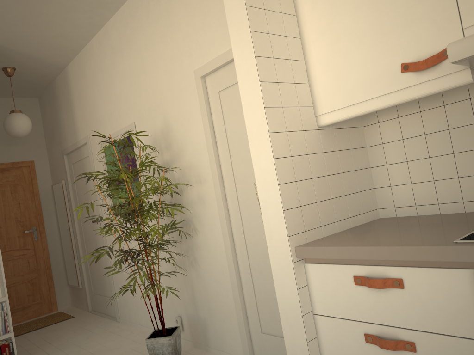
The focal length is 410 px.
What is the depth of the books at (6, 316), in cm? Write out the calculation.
Edges: (4, 302), (6, 333)
Real size: about 26.5 cm
Size in the image = sqrt((6 - 4)^2 + (333 - 302)^2) = 31 px
Depth = focal length * real size / size in the image = 410 * 26.5 / 31 = 350.5 cm
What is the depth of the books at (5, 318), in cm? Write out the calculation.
Edges: (3, 302), (6, 333)
Real size: about 27.0 cm
Size in the image = sqrt((6 - 3)^2 + (333 - 302)^2) = 31 px
Depth = focal length * real size / size in the image = 410 * 27.0 / 31 = 357.1 cm
